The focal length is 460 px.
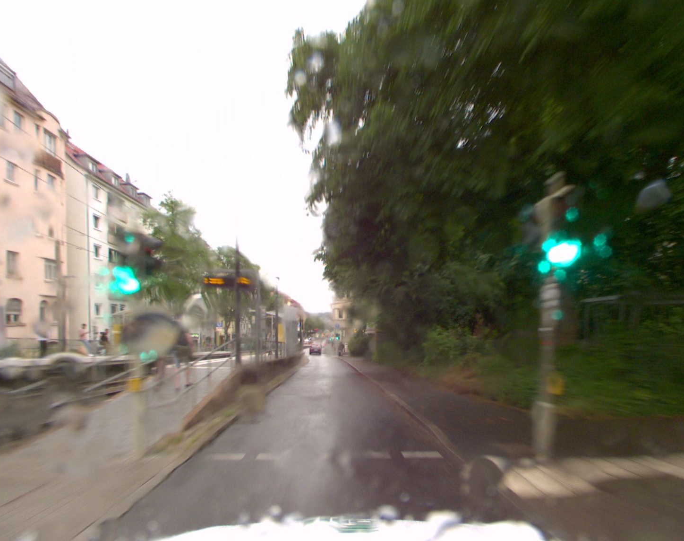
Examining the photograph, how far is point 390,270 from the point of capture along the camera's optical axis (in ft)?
41.8

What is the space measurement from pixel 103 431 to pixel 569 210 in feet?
24.3

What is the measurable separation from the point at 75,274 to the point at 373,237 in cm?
3945

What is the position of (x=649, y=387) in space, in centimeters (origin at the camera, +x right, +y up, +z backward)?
(578, -217, -849)

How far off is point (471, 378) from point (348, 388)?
4.52 meters

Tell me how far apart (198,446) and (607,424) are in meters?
6.74

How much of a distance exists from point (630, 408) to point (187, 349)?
9003 mm

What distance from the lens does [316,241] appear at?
531 inches

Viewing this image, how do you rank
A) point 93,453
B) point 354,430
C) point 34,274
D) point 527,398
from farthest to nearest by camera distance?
point 34,274 > point 527,398 > point 354,430 > point 93,453

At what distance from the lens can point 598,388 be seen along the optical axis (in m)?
8.82

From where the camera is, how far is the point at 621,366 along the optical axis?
351 inches

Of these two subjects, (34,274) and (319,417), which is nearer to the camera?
(319,417)

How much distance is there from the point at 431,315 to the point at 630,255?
1093 cm

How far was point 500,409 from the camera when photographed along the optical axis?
30.7ft

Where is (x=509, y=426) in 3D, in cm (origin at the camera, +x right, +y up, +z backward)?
(284, -261, -751)

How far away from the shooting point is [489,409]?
939cm

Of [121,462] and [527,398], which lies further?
[527,398]

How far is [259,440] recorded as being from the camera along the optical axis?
713cm

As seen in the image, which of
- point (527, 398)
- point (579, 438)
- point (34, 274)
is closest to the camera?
point (579, 438)

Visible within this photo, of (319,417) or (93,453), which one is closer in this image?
(93,453)

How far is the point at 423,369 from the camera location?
19620 mm

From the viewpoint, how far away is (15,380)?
16702 mm

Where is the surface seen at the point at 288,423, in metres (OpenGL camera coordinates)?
(-1.08, -3.05, -8.92)
